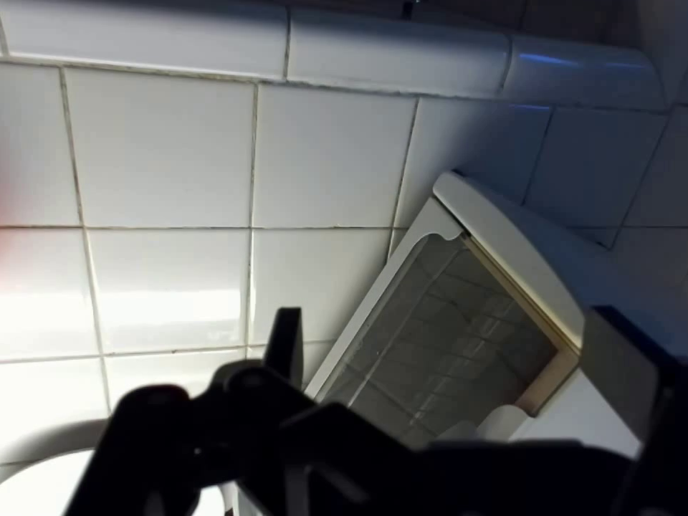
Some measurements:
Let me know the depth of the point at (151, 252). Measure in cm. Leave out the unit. 37.9
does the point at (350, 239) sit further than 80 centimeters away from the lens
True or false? false
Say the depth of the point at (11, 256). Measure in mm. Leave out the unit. 356
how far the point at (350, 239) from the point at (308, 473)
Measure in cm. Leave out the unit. 32.8
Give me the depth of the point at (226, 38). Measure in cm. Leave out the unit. 31.7
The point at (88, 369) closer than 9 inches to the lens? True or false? false
